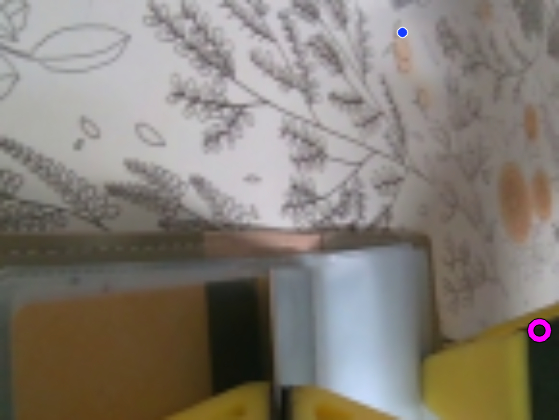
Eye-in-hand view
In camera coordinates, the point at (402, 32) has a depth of 0.19 metres.
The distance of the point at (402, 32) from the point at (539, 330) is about 0.11 metres.
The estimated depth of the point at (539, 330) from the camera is 0.13 metres.
